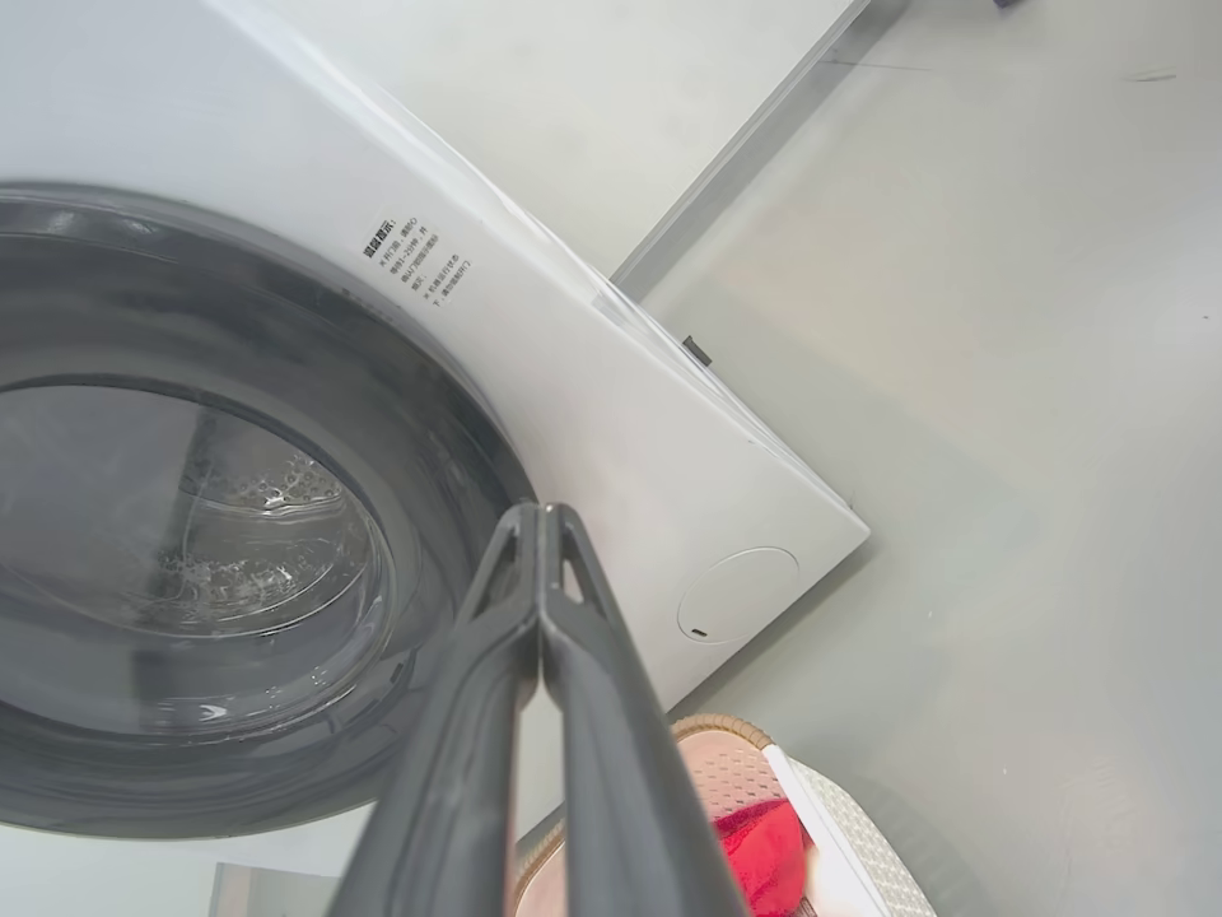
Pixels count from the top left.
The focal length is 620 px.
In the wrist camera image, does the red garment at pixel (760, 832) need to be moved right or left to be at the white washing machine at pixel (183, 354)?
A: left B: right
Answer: A
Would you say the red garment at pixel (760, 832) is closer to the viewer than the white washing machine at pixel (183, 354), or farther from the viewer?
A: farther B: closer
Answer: A
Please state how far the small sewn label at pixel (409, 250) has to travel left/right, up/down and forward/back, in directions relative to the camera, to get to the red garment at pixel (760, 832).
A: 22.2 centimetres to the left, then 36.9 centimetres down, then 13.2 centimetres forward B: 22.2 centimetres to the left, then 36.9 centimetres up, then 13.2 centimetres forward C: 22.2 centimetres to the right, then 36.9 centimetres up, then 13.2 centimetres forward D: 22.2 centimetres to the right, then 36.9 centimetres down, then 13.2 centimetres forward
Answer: D
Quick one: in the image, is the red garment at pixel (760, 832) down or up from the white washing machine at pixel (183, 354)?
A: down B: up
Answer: A
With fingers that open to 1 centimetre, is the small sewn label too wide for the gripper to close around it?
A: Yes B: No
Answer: A
